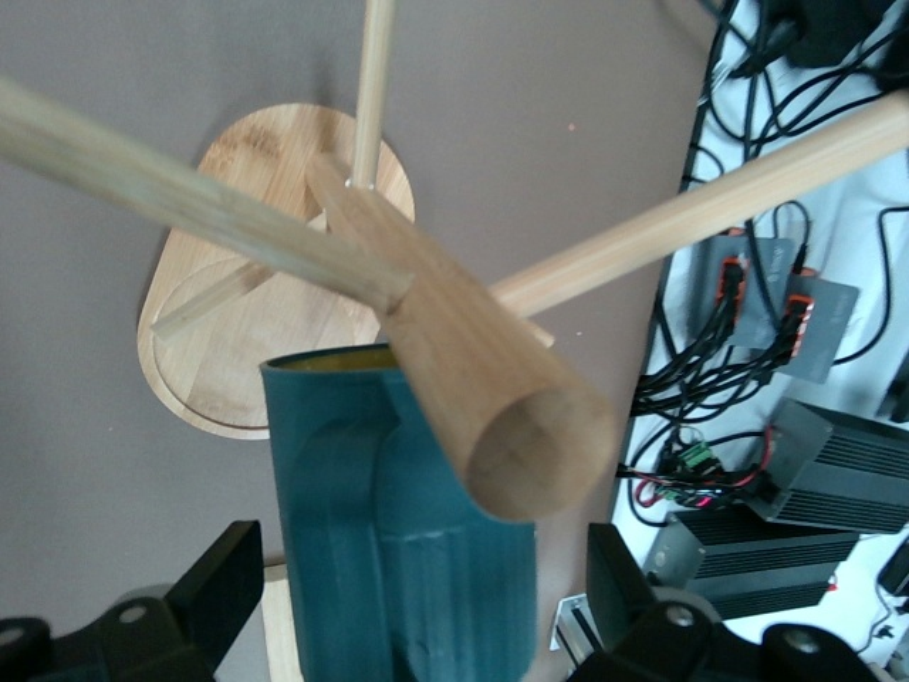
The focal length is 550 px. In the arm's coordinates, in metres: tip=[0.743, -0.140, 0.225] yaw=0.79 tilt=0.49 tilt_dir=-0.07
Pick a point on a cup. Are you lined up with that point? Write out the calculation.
Cup: at (398, 526)
Where the gripper would land: (328, 305)
Error right in the image ≈ -0.013 m, ignoring height (the point only appears right of the landing spot because of the viewpoint)
Error up in the image ≈ 0.045 m, ignoring height (the point only appears below the landing spot because of the viewpoint)
Image right, in the arm's axes = (cos(yaw), sin(yaw)) = (cos(0.79), sin(0.79)) = (0.704, 0.710)
Image up, in the arm's axes = (-sin(yaw), cos(yaw)) = (-0.710, 0.704)
Move = error right × image right + error up × image up = -0.013 × (0.704, 0.710) + 0.045 × (-0.710, 0.704) = (-0.041, 0.022) m
New position = tip + move = (0.743, -0.140) + (-0.041, 0.022) = (0.702, -0.118) m
Distance to move = √((-0.041)² + 0.022²) = 0.047 m
Lined up (within 0.02 m)? 0.047 ≥ 0.02, so no
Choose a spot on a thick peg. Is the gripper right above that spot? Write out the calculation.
Thick peg: at (477, 377)
Where the gripper would land: (328, 305)
Error right in the image ≈ -0.002 m
Error up in the image ≈ 0.087 m, ignoring height (the point only appears below the landing spot because of the viewpoint)
Image right, in the arm's axes = (cos(yaw), sin(yaw)) = (cos(0.79), sin(0.79)) = (0.704, 0.710)
Image up, in the arm's axes = (-sin(yaw), cos(yaw)) = (-0.710, 0.704)
Move = error right × image right + error up × image up = -0.002 × (0.704, 0.710) + 0.087 × (-0.710, 0.704) = (-0.063, 0.060) m
New position = tip + move = (0.743, -0.140) + (-0.063, 0.060) = (0.680, -0.080) m
Distance to move = √((-0.063)² + 0.060²) = 0.087 m
Lined up (within 0.02 m)? 0.087 ≥ 0.02, so no
